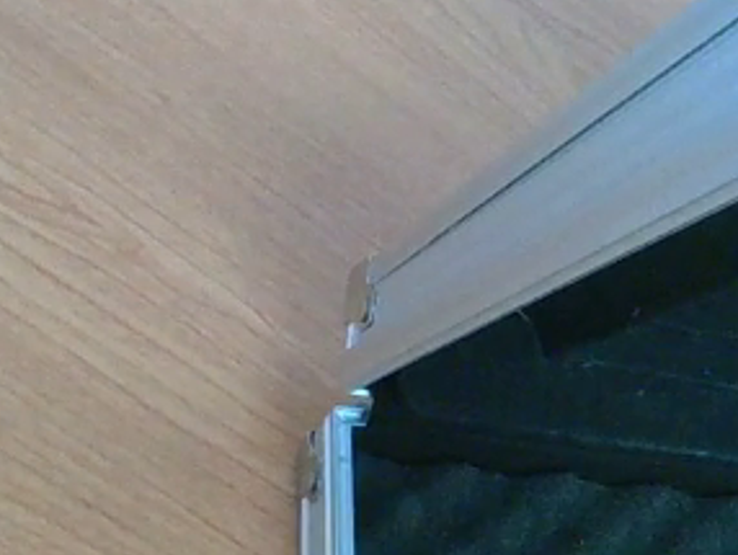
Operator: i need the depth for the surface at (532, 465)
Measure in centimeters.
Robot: 27.9 centimeters.
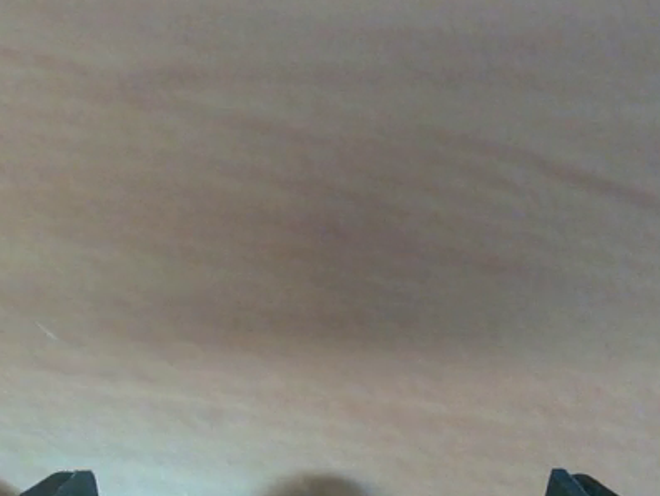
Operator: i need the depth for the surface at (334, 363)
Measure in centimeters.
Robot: 16.5 centimeters.
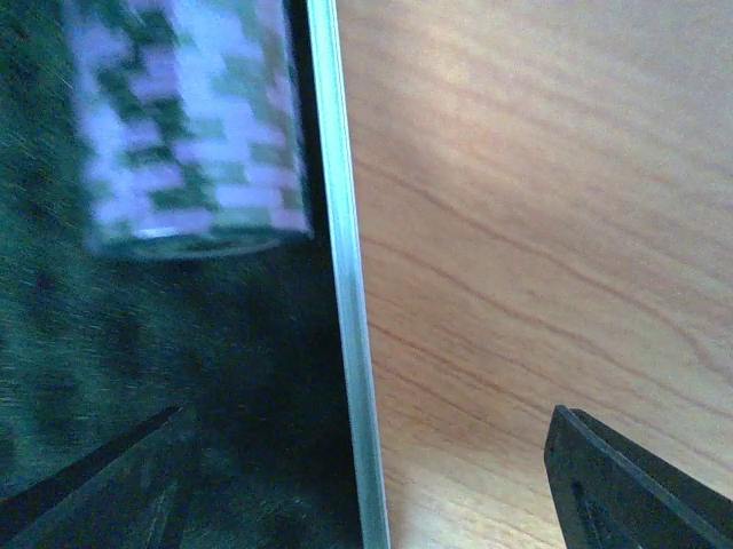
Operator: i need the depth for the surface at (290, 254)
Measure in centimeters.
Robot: 11.0 centimeters.
